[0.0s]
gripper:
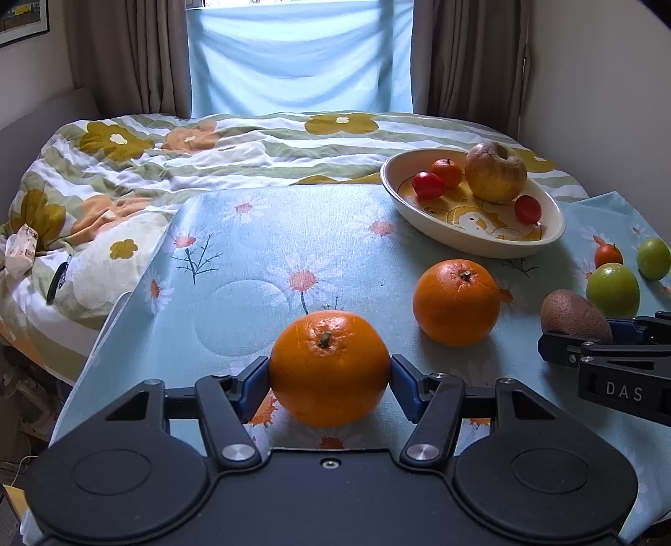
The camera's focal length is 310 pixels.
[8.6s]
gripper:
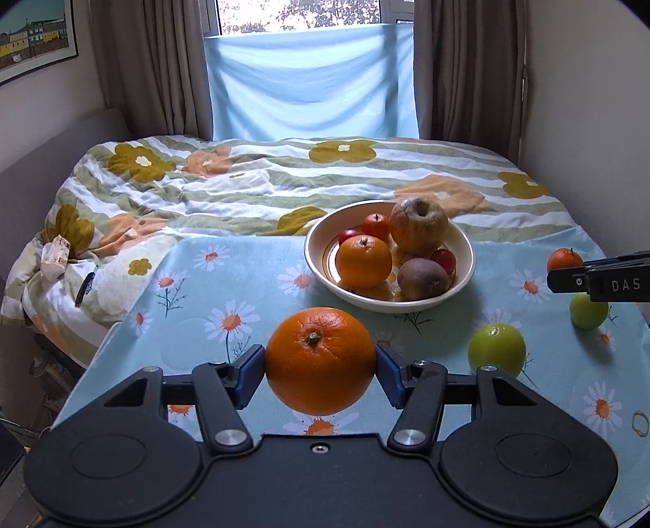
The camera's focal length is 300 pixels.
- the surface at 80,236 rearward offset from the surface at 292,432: 22 inches
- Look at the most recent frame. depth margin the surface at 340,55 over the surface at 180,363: 37 inches
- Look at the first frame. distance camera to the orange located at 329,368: 5 inches
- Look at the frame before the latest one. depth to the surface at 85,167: 29 inches
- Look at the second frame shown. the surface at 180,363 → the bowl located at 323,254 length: 8 inches
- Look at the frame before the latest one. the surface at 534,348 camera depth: 7 inches
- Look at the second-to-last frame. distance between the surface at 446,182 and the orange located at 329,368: 11 inches
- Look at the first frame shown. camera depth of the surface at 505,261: 10 inches
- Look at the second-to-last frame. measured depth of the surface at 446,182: 12 inches
